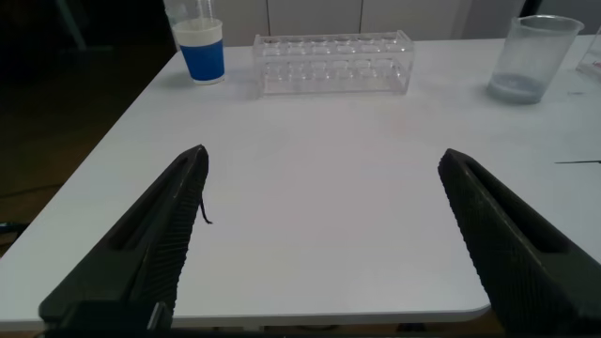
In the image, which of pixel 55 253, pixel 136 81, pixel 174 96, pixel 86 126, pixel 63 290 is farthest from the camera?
pixel 136 81

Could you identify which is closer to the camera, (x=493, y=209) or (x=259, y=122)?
(x=493, y=209)

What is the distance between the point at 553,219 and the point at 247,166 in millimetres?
310

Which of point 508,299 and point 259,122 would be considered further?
point 259,122

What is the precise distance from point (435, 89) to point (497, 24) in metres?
1.004

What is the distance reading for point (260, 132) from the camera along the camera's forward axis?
405 mm

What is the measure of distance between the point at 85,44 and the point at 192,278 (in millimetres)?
3581

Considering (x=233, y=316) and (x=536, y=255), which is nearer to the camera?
(x=536, y=255)

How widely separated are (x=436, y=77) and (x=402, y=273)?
1.300 ft

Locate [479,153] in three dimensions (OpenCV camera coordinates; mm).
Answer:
(220, -17, 359)

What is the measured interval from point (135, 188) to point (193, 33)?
0.264 meters

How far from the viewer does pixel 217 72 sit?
51.3 centimetres

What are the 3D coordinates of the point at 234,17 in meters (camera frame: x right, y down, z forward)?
(-0.243, -0.605, 1.214)

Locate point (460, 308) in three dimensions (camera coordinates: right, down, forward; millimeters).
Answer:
(123, 104, 223)

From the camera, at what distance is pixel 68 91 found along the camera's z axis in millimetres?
2226

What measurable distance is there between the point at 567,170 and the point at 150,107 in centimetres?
54.8

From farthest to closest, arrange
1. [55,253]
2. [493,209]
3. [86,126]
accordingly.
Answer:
[86,126] > [55,253] > [493,209]

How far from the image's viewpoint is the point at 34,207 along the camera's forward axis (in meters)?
1.365

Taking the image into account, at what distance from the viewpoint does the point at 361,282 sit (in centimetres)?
24.1

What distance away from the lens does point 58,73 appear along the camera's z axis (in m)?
2.482

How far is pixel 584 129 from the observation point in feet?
1.279

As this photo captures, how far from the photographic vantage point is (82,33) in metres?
2.930

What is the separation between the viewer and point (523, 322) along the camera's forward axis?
0.071m
